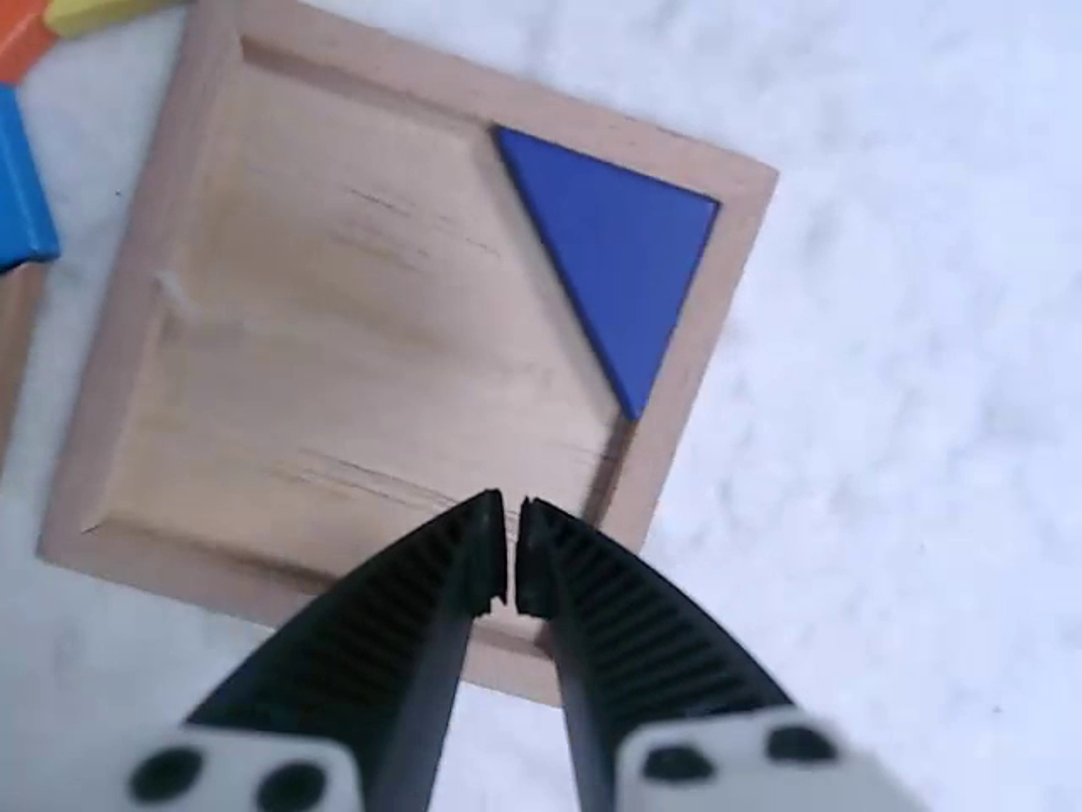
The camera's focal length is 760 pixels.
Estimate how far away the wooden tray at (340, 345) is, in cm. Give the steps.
True size ≈ 12.1 cm
Edges: (118, 264), (679, 437)
Size in pixels = √((679 − 118)² + (437 − 264)²) = 587 px
Depth = focal length × true size ÷ size in pixels = 760 × 12.1 ÷ 587 = 15.7 cm
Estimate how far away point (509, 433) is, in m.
0.16
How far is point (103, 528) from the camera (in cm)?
16.2
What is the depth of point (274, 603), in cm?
16.3
